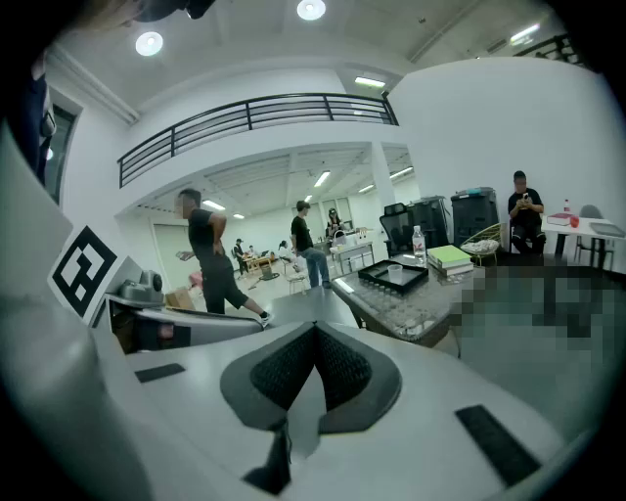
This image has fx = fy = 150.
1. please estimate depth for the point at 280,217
about 5.297 m
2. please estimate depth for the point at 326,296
about 2.093 m
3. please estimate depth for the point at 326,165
about 3.721 m
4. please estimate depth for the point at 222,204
about 3.912 m
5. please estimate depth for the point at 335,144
about 2.301 m
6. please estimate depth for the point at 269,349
about 0.066 m
